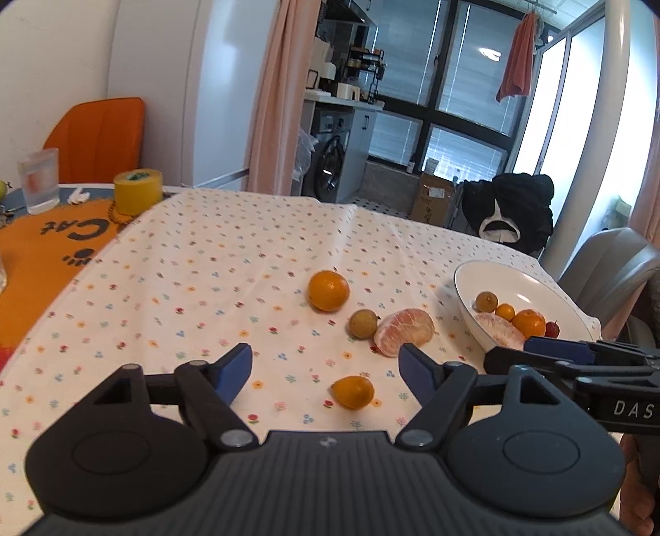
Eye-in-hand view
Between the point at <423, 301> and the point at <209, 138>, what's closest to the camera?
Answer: The point at <423, 301>
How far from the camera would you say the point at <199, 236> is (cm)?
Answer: 35.3cm
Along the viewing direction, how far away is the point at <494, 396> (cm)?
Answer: 8.4cm
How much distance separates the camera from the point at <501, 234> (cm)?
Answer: 109.4cm
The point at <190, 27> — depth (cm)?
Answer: 61.1cm
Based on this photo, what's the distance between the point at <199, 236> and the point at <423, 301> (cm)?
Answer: 27.6cm
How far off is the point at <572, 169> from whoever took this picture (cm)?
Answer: 100.5cm
